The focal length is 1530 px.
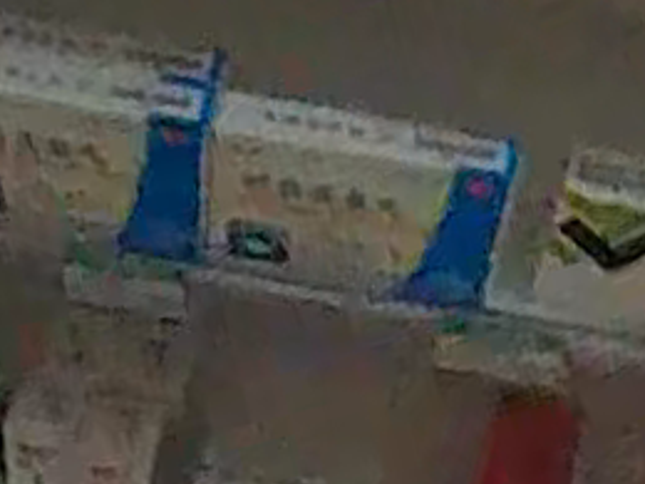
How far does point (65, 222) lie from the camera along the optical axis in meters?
0.71

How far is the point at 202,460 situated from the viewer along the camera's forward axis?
0.91 meters

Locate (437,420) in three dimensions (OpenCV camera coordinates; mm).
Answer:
(65, 100, 863)

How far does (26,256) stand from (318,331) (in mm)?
214

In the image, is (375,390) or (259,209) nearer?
(259,209)

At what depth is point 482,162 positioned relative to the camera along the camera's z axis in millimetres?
660

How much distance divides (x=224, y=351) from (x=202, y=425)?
0.158 ft

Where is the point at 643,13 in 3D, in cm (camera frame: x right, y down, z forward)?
(19.6, -13.9, 93.7)

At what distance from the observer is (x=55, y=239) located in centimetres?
71.6

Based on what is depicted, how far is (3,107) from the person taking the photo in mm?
669

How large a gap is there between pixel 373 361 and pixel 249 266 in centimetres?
17.8

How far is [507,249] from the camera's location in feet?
2.28

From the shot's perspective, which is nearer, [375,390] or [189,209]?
[189,209]

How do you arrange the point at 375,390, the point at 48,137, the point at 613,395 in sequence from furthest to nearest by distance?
the point at 375,390
the point at 613,395
the point at 48,137

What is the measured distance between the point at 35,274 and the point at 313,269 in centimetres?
13.6

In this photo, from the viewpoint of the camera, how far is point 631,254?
68.4cm

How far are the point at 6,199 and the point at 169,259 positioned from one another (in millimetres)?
80

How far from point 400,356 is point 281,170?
0.739 ft

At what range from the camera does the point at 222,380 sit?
0.91 m

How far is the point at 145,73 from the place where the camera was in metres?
0.67

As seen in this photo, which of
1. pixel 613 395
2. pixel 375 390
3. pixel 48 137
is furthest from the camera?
pixel 375 390

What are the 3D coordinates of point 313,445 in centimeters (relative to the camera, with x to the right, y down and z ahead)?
(-0.5, 11.8, 89.2)
